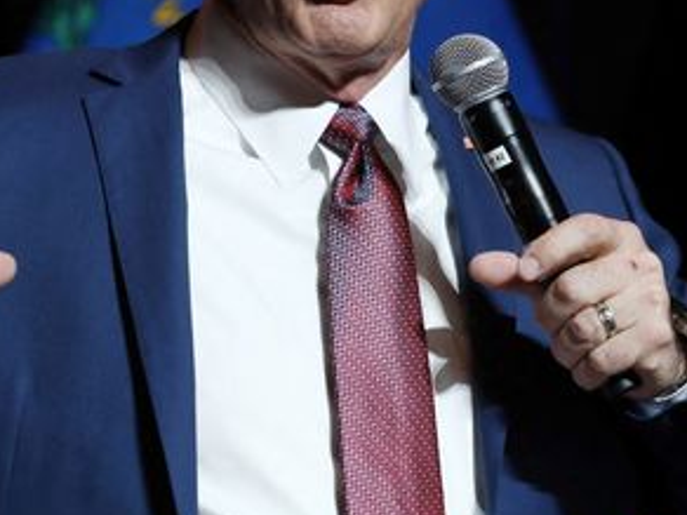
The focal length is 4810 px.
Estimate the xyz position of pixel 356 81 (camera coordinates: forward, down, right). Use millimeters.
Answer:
(4162, -153, 11)

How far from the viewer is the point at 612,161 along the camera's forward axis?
14.2 feet

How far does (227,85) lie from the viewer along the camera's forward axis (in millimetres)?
4115

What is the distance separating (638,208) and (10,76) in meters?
0.64

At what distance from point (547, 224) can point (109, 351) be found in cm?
41

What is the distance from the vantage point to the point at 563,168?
418 cm

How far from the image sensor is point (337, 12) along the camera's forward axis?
4.02m

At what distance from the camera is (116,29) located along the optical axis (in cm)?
685

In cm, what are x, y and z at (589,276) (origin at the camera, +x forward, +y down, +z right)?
(325, 1, 17)

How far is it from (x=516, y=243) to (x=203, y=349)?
0.40 meters

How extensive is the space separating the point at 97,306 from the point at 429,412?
27 centimetres

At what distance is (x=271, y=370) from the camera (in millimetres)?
3735

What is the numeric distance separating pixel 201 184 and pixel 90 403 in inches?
17.9

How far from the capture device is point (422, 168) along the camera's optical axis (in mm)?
4148

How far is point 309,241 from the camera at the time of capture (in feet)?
12.8

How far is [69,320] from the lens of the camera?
363cm

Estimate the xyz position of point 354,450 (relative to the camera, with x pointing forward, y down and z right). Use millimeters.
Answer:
(3629, 145, 8)
